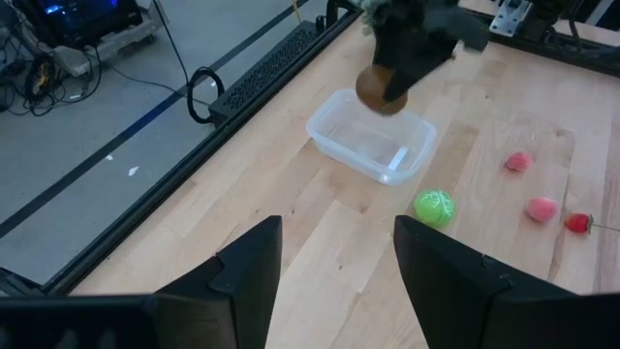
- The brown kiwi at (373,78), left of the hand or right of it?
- right
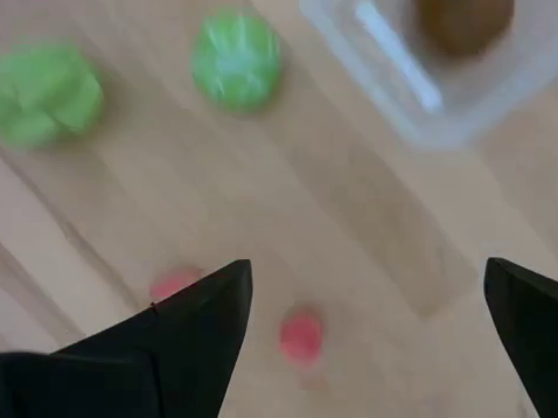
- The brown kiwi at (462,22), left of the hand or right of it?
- right
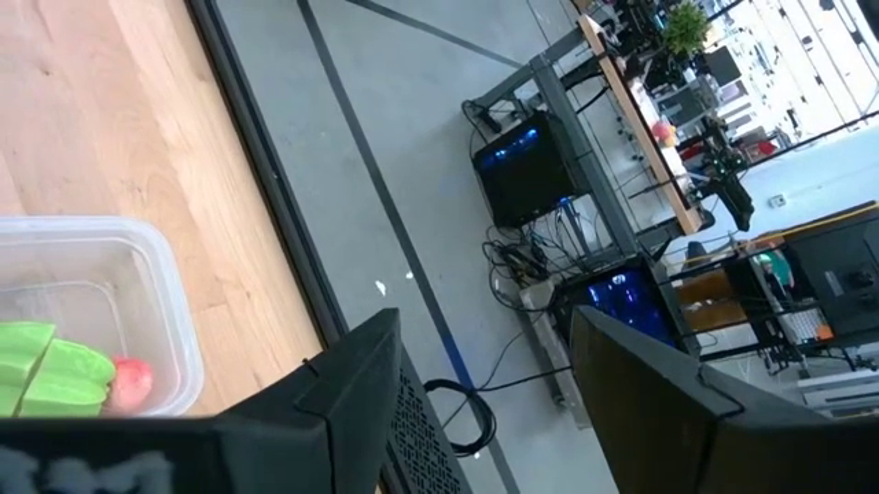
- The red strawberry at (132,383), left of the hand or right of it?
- left
